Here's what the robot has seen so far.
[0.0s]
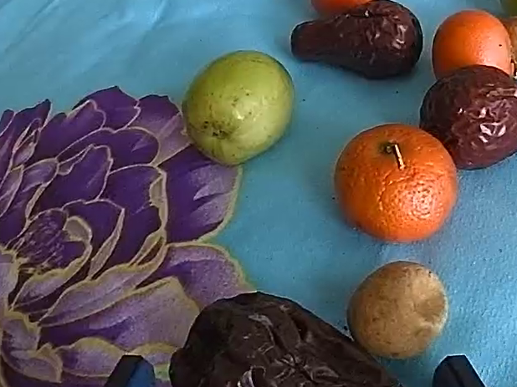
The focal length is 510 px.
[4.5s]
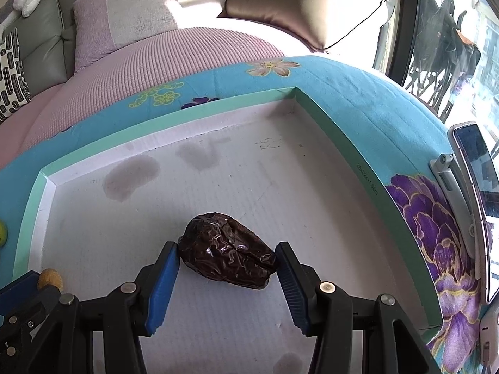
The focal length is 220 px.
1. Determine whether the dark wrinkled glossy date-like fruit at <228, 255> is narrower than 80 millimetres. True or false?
True.
